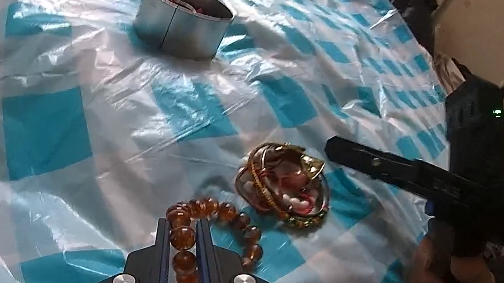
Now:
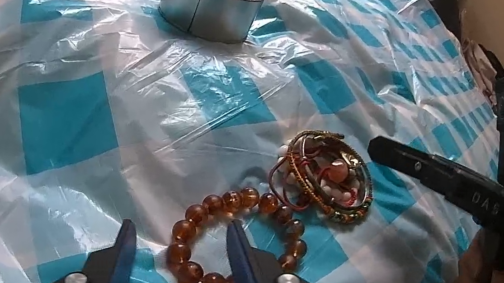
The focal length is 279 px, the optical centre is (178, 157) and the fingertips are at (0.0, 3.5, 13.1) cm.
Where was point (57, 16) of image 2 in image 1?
[38, 31]
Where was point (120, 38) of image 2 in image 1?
[96, 54]
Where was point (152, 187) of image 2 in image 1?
[123, 193]
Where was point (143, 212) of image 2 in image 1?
[114, 215]
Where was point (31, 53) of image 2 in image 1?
[14, 67]
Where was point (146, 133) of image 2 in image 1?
[118, 144]
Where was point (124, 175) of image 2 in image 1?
[97, 181]
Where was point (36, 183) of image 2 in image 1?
[18, 188]
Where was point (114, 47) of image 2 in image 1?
[90, 63]
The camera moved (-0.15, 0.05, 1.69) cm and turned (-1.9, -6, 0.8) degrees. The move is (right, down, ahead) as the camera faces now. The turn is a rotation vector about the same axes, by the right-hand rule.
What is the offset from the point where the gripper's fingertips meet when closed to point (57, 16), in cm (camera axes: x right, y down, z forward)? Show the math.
In image 1: (38, 31)
Lens distortion: too large to triangulate
Depth by eye: about 17.4 cm
Right of the camera: about -9.0 cm
Down from the camera: about -10.5 cm
From the fingertips = (right, down, depth) - fingertips = (-9.0, -10.5, 17.4) - (0.0, 3.5, 13.1) = (-9.0, -14.0, 4.3) cm
Would the fingertips close on that exact spot? no
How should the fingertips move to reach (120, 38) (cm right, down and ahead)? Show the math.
In image 1: (96, 54)
Lens distortion: too large to triangulate
Depth by eye: about 18.6 cm
Right of the camera: about -4.2 cm
Down from the camera: about -8.6 cm
From the fingertips = (right, down, depth) - fingertips = (-4.2, -8.6, 18.6) - (0.0, 3.5, 13.1) = (-4.2, -12.1, 5.5) cm
Would the fingertips close on that exact spot? no
